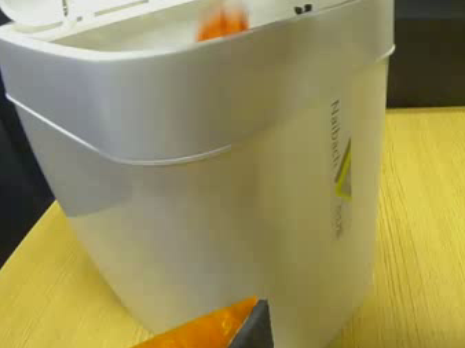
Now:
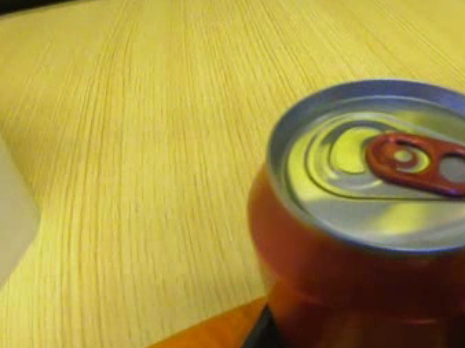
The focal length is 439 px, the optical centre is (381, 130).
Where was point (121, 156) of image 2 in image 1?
[412, 242]
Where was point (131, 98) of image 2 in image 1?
[408, 203]
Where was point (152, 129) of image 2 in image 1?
[428, 227]
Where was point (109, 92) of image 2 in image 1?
[391, 196]
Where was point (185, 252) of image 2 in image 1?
[458, 298]
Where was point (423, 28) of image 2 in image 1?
out of view
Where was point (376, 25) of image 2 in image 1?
out of view
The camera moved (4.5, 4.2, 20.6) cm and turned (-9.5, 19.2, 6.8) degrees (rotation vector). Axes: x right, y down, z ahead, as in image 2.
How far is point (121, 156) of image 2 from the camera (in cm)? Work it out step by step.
Match in image 1: (412, 242)
Lens distortion: too large to triangulate
Depth ≈ 21.6 cm
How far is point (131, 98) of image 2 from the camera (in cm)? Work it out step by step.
Match in image 1: (408, 203)
Lens distortion: too large to triangulate
Depth ≈ 26.2 cm
